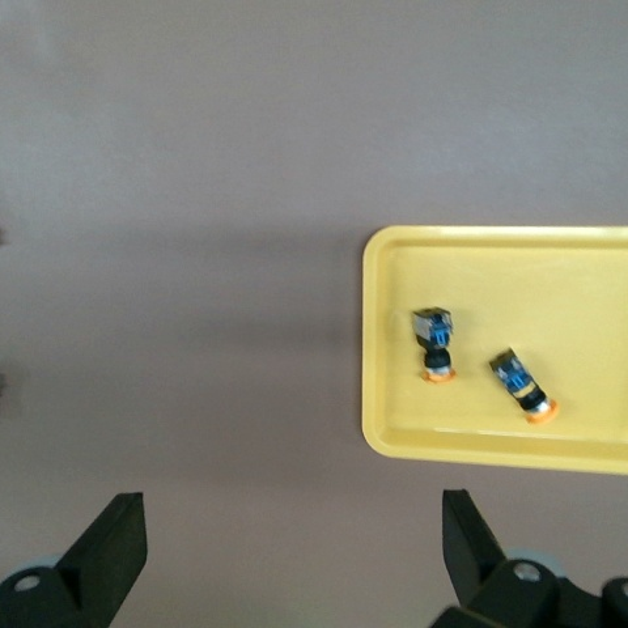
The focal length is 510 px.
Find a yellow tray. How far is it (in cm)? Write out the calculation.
Location: (595, 306)
Edges: (533, 466), (536, 228)
Span in the image = sqrt((536 - 533)^2 + (466 - 228)^2) = 238 px
Physical span: about 26.2 cm
Distance = focal length * physical span / span in the image = 510 * 26.2 / 238 = 56.1 cm
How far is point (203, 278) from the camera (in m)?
0.602
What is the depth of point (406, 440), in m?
0.590
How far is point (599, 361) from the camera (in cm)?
54.7
